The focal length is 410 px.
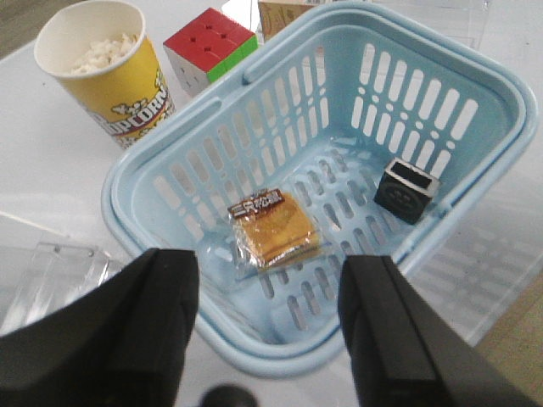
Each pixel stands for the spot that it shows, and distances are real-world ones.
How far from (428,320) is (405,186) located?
0.35m

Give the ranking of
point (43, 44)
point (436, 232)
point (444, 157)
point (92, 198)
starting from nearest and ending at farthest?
point (436, 232) → point (43, 44) → point (444, 157) → point (92, 198)

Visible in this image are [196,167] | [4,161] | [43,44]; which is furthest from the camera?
[4,161]

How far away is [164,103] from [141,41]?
10.0 cm

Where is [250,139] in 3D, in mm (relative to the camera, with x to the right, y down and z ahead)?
(-22, -47, 431)

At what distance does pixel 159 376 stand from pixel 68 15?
48.6 centimetres

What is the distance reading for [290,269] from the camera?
46.4cm

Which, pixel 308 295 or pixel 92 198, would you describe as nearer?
pixel 308 295

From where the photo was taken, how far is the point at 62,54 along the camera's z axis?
0.45 m

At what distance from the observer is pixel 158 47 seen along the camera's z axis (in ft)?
2.21

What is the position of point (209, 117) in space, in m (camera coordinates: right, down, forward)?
(-0.056, -0.061, 0.375)

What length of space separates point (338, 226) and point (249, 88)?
19.5cm

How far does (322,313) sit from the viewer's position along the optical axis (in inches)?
17.18

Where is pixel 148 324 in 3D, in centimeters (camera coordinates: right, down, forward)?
(-2.5, 2.8, 8.5)

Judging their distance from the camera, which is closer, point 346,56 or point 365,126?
point 346,56

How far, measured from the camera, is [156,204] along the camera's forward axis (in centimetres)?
37.4

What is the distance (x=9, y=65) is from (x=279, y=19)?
1.498ft

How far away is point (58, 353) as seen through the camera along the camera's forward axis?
0.222 ft

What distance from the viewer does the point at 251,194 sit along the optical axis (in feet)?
1.63

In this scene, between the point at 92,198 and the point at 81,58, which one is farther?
the point at 92,198

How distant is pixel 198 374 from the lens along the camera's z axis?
428mm

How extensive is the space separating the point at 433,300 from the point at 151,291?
40.8 cm

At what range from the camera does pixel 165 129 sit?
352 millimetres
